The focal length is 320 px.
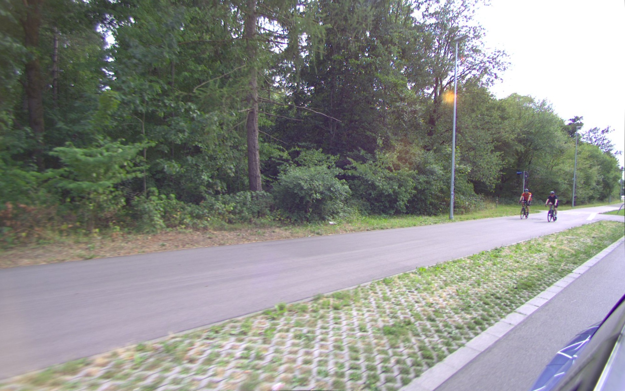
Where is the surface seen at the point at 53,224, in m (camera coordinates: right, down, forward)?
(-5.71, 0.71, 7.25)

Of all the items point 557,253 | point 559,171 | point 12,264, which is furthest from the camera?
point 559,171

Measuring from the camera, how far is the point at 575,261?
23.9ft

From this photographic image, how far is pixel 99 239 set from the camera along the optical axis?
703 cm

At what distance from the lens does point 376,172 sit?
1557cm

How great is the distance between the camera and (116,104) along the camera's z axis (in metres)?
8.69

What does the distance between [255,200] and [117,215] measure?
13.4 ft

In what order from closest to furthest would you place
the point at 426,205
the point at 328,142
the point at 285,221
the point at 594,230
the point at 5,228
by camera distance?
the point at 5,228 → the point at 285,221 → the point at 594,230 → the point at 426,205 → the point at 328,142

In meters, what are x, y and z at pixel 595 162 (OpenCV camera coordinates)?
(41.52, -4.05, 46.79)

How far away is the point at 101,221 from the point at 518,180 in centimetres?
4221

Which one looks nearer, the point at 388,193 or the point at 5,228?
the point at 5,228

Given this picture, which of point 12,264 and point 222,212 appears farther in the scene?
point 222,212

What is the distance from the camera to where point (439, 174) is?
17.5m

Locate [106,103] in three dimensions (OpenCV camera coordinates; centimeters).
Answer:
(-501, -212, 803)

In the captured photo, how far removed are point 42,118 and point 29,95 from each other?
88 centimetres

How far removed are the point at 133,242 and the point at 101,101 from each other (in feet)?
10.9

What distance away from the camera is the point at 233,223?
9676 millimetres

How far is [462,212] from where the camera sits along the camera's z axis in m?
18.8

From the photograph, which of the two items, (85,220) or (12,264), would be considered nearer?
(12,264)

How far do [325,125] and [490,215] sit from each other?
10.7 metres

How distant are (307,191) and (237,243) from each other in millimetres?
3689

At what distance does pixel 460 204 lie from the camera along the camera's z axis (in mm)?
18827

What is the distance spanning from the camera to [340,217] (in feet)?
40.3
